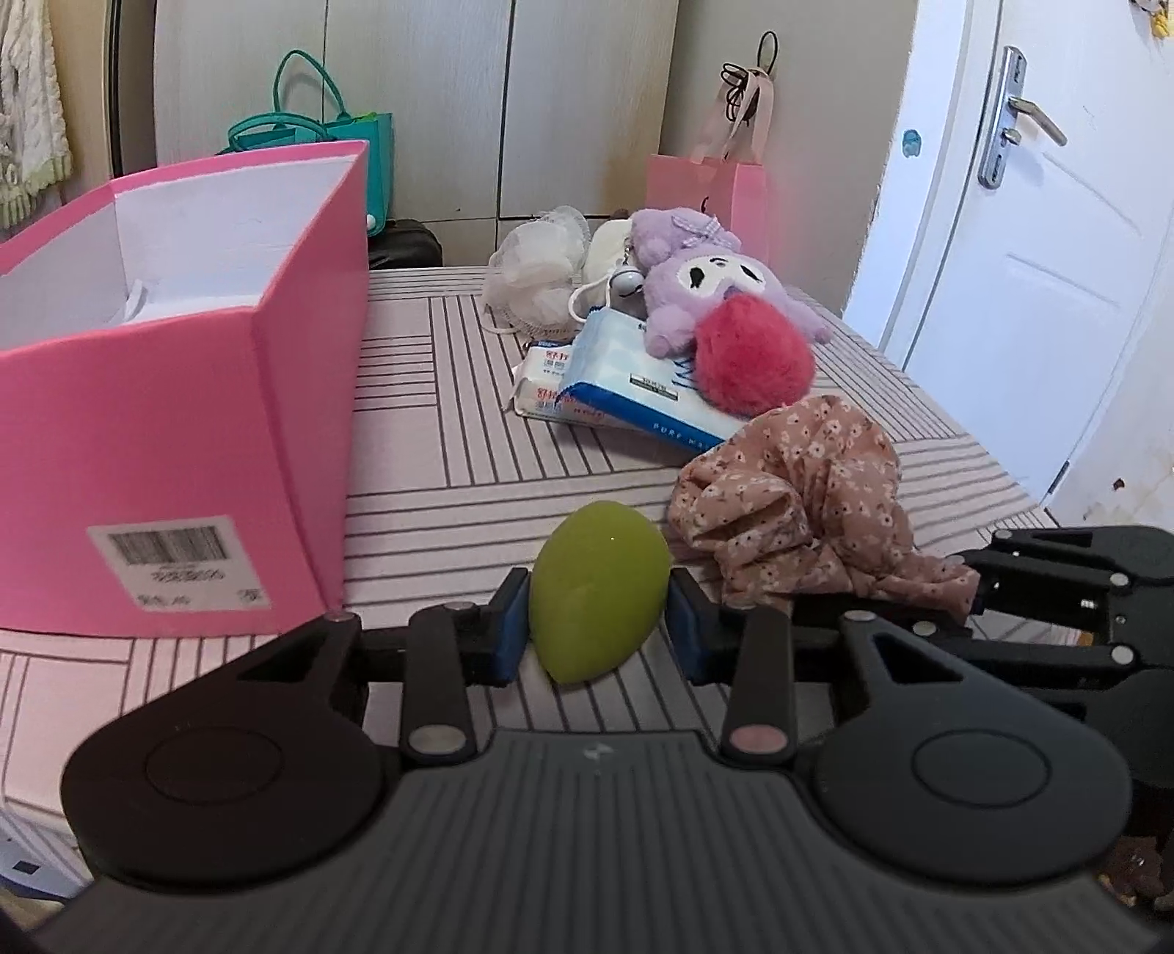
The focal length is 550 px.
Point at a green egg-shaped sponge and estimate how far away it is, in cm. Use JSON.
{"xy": [597, 587], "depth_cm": 14.1}
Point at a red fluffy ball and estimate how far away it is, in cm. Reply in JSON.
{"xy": [751, 355], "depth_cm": 21.8}
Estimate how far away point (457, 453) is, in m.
0.24
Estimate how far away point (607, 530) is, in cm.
14.8
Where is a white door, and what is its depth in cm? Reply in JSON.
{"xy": [1028, 220], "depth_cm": 58.7}
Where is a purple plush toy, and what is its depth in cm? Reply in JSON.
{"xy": [722, 283], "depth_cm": 26.0}
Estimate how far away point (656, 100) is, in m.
0.99
